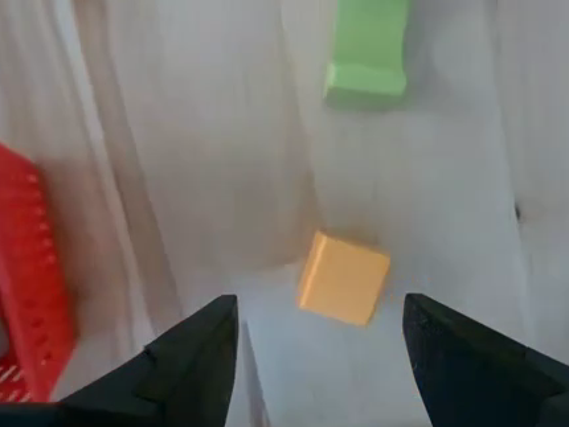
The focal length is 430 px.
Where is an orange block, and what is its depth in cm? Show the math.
Location: (344, 272)
Edge pixels: (305, 268), (379, 293)
Size in the image = sqrt((379 - 305)^2 + (293 - 268)^2) = 78 px
Actual size ≈ 3.3 cm
Distance = focal length * actual size / size in the image = 430 * 3.3 / 78 = 18.2 cm
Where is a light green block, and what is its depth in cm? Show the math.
Location: (365, 73)
Edge pixels: (333, 52), (402, 54)
Size in the image = sqrt((402 - 333)^2 + (54 - 52)^2) = 69 px
Actual size ≈ 2.9 cm
Distance = focal length * actual size / size in the image = 430 * 2.9 / 69 = 18.1 cm
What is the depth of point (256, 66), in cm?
19.0
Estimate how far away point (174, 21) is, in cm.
18.7
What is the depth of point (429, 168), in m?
0.20
